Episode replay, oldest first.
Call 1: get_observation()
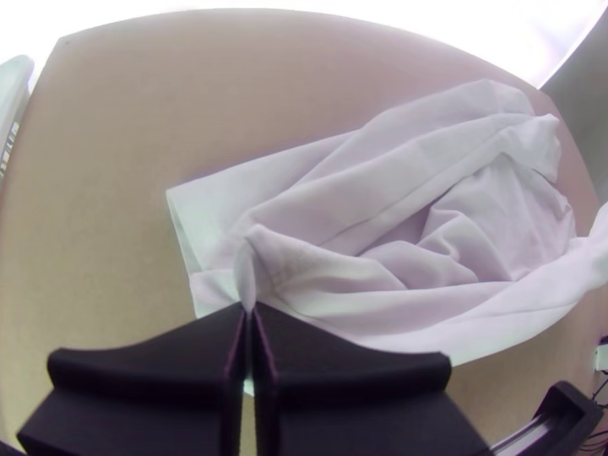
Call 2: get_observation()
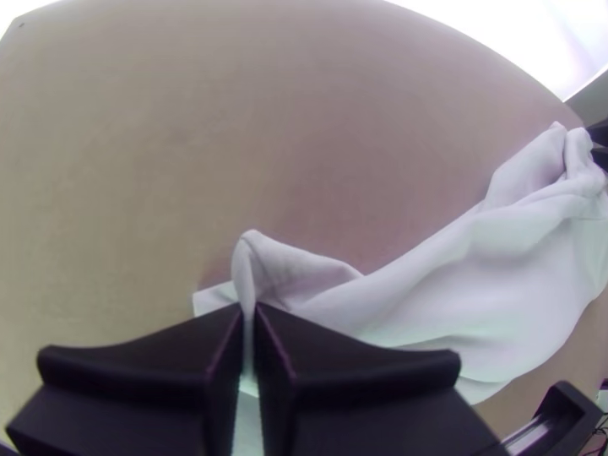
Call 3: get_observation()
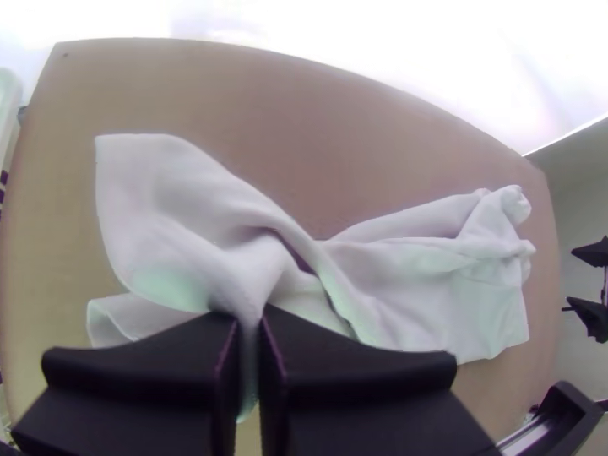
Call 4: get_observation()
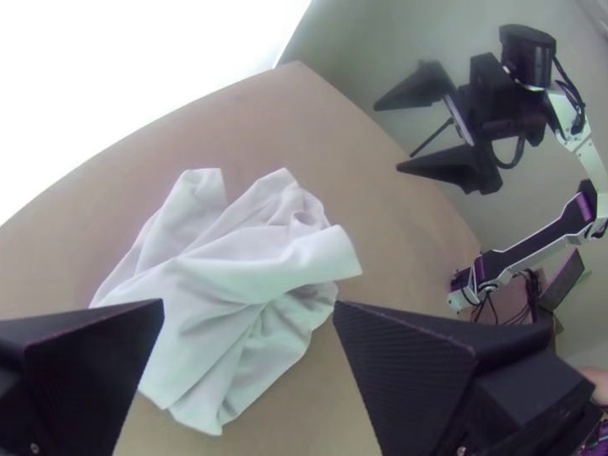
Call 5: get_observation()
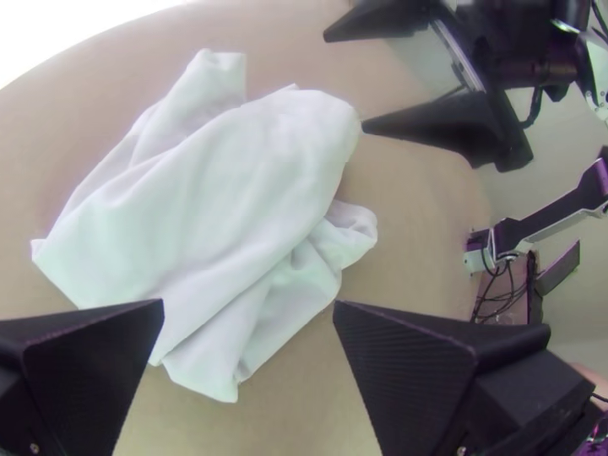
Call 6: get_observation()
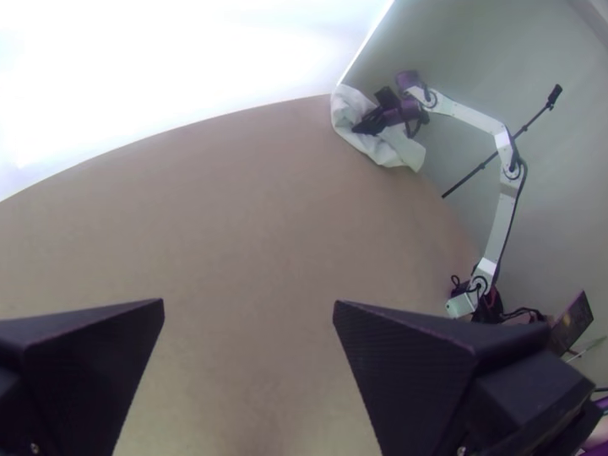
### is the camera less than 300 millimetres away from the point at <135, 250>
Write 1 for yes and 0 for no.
0

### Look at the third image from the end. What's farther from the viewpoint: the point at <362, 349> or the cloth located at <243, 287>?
the cloth located at <243, 287>

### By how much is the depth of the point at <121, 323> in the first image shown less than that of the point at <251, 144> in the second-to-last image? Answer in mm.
66 millimetres

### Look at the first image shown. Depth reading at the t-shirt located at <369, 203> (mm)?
229 millimetres

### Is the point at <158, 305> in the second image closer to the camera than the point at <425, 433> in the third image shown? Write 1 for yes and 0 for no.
0

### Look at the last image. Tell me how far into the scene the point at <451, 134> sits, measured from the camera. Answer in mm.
1373 millimetres

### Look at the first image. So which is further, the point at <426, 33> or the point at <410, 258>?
the point at <426, 33>

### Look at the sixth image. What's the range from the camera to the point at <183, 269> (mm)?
401 millimetres

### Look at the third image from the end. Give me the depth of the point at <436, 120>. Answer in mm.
1210 millimetres

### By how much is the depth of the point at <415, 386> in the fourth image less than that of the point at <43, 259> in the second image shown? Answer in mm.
37 millimetres

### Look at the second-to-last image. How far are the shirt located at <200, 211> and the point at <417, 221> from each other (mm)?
363 millimetres

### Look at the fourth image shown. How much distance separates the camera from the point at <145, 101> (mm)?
632 millimetres

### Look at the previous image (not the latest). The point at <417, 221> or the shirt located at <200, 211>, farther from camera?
the point at <417, 221>

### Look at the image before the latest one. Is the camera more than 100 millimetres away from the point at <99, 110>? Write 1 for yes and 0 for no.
1

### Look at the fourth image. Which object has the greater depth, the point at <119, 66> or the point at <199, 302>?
the point at <119, 66>

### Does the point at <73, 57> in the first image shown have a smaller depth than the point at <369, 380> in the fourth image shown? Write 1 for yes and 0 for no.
0

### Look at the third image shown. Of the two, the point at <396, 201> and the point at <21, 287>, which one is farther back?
the point at <396, 201>

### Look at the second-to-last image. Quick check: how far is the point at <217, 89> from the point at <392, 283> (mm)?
319 millimetres

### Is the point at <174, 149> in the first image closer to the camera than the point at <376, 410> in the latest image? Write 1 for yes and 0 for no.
0

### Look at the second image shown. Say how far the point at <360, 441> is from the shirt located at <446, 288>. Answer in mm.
153 millimetres

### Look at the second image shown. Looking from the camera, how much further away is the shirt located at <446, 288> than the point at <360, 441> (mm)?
130 millimetres

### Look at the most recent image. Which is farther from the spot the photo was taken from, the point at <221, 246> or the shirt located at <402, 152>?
the shirt located at <402, 152>

